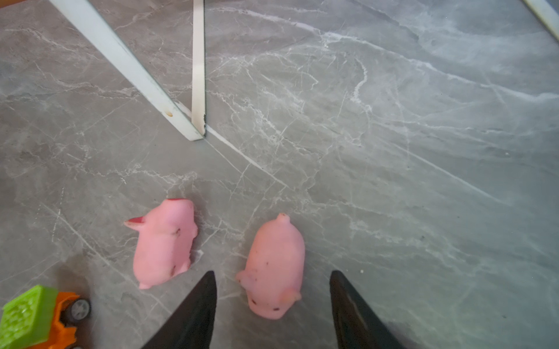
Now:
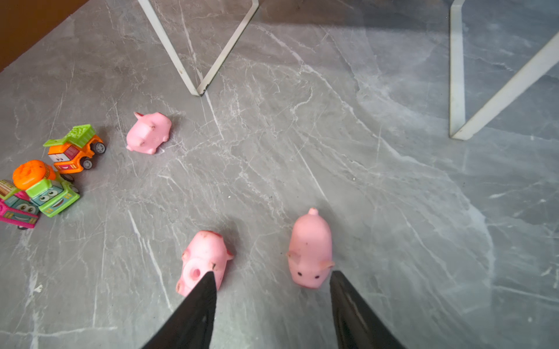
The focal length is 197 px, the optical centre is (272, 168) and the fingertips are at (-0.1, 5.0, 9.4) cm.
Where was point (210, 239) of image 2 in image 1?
out of view
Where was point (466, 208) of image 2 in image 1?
out of view
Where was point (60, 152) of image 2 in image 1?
out of view
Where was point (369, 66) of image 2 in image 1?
[407, 4]
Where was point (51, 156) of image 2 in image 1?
out of view
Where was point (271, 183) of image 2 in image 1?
[407, 216]
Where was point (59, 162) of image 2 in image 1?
out of view
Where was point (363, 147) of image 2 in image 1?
[484, 107]
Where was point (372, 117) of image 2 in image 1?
[462, 64]
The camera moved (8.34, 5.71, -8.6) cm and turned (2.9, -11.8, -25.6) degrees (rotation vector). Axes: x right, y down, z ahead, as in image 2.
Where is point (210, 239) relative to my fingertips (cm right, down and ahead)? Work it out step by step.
Same point in image 1: out of view, so can't triangulate
Depth by eye ≈ 14.1 cm
Right of the camera ≈ -4.4 cm
Down from the camera ≈ 4.8 cm
From the fingertips = (right, down, depth) - fingertips = (-4.4, 4.8, 14.1) - (-0.1, 5.0, 9.4) = (-4.3, -0.2, 4.7) cm
Would the fingertips close on that exact spot? no
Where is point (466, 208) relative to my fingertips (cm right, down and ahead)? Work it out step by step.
Same point in image 1: out of view, so can't triangulate
Depth by eye ≈ 15.2 cm
Right of the camera ≈ 15.1 cm
Down from the camera ≈ 2.9 cm
From the fingertips = (right, down, depth) - fingertips = (15.1, 2.9, 15.2) - (-0.1, 5.0, 9.4) = (15.2, -2.1, 5.8) cm
Would the fingertips close on that exact spot? no
